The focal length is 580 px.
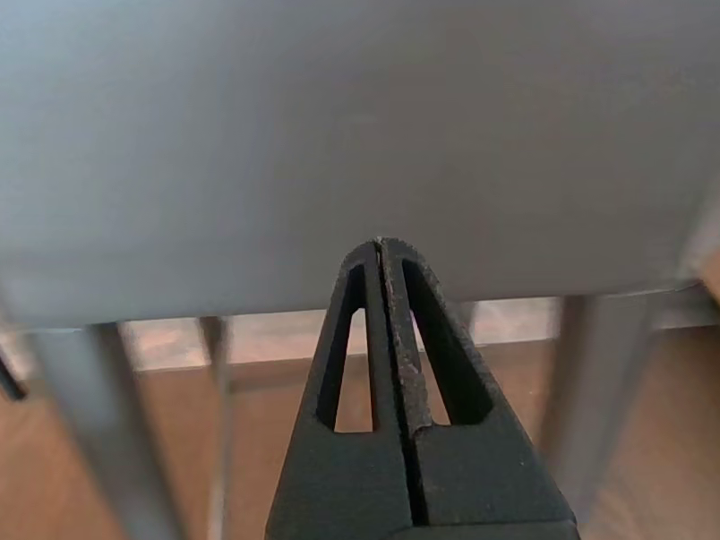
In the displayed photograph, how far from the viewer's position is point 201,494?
819 mm

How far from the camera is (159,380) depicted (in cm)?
98.0

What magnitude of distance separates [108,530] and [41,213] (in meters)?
0.668

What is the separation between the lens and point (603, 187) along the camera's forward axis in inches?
11.35

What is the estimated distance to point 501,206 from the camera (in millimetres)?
289

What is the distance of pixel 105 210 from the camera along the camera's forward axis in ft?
0.887

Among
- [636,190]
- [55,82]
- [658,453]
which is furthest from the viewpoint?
[658,453]

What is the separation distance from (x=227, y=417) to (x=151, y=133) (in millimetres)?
742

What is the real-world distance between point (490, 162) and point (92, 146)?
181 millimetres

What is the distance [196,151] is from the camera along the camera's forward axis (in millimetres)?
256

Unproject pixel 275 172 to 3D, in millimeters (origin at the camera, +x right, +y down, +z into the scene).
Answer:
(-39, -45, 266)

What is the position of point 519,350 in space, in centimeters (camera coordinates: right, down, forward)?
(27.7, 14.0, 101.5)

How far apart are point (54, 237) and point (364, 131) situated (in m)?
0.160

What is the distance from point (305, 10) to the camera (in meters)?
0.224

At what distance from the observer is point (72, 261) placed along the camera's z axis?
28.7 centimetres

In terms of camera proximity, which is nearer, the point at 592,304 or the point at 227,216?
the point at 227,216

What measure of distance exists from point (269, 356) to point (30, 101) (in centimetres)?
81.3

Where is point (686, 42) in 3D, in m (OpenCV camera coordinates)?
(0.137, -0.095, 0.247)

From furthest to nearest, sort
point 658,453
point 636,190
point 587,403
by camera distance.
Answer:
point 658,453
point 587,403
point 636,190

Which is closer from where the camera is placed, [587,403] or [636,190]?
[636,190]

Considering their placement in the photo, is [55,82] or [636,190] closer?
[55,82]

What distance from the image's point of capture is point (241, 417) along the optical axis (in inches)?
36.20

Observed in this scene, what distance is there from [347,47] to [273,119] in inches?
1.74
